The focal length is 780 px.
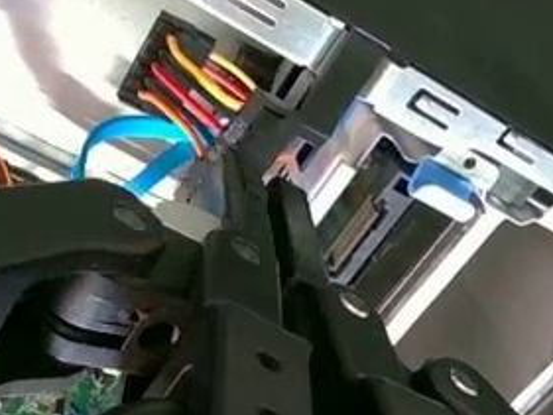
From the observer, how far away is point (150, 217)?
0.119 meters

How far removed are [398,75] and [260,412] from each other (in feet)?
0.346

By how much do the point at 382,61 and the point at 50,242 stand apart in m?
0.097

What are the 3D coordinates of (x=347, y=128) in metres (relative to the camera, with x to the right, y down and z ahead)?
(0.019, -0.022, 0.224)

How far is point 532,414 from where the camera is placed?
0.741 ft

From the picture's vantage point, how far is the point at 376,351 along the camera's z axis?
0.124 meters

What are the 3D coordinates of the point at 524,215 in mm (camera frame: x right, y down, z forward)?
(64, 2, 209)

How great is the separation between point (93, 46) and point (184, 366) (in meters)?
0.258

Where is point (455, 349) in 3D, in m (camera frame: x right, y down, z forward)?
(0.067, 0.053, 0.298)

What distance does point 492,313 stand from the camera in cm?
28.7

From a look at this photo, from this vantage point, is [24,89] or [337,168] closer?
[337,168]

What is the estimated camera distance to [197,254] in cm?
12.4

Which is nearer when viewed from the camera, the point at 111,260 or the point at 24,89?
the point at 111,260

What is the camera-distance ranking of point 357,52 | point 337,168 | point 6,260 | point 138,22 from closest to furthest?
point 6,260 < point 357,52 < point 337,168 < point 138,22

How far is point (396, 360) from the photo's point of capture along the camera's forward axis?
0.408ft

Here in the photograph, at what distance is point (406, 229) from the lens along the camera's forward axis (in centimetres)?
21.0

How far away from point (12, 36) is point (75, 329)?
0.248 meters

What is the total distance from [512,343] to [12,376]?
202 millimetres

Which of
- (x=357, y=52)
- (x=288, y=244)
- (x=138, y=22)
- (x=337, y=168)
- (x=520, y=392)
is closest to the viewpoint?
(x=288, y=244)

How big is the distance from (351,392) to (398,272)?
10.9 cm

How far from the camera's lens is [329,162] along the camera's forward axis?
0.215 meters

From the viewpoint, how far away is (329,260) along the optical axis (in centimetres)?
21.6

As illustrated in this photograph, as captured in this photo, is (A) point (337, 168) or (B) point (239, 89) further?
(A) point (337, 168)
